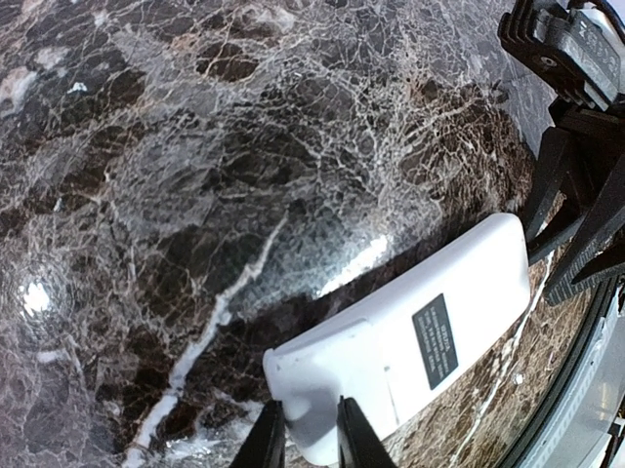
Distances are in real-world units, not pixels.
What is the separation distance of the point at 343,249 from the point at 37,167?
0.338 ft

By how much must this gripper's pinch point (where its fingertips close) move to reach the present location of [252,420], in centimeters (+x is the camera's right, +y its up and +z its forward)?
(-2.1, -1.2, 1.3)

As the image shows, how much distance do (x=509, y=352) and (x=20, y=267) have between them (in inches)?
9.34

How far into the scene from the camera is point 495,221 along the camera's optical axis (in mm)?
132

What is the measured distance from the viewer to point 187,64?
9.1cm

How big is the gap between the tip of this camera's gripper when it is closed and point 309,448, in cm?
1.6

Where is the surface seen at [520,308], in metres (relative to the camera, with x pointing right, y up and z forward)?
(0.106, -0.036, 0.138)

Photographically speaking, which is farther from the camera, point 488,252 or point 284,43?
point 488,252

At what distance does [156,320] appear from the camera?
0.092 meters

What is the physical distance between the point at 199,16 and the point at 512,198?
174 mm

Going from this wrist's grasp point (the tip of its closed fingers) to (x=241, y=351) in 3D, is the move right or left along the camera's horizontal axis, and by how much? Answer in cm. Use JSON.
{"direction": "left", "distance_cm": 2.3}

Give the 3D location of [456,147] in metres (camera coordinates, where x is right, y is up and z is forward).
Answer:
(0.070, 0.040, 0.140)

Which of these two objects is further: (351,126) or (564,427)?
(564,427)

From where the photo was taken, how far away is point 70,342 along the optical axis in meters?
0.080

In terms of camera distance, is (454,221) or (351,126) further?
(454,221)

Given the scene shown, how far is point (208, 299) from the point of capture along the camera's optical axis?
98 millimetres

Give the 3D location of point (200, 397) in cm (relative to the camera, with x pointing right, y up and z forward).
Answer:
(-3.4, -5.3, 9.7)

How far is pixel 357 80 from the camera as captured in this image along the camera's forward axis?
0.382ft

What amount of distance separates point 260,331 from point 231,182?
0.048m

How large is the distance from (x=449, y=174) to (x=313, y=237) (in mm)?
72

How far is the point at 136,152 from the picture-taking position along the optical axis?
8.7 cm

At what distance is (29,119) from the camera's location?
0.072 meters

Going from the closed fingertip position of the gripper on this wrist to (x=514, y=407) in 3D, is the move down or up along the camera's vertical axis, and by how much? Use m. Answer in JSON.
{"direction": "down", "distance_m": 0.066}

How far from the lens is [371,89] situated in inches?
4.69

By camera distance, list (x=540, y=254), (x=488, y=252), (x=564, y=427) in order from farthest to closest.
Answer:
(x=564, y=427) > (x=540, y=254) > (x=488, y=252)

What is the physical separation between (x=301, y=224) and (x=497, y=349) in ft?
0.467

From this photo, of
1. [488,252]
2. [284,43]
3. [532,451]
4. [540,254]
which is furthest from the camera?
[532,451]
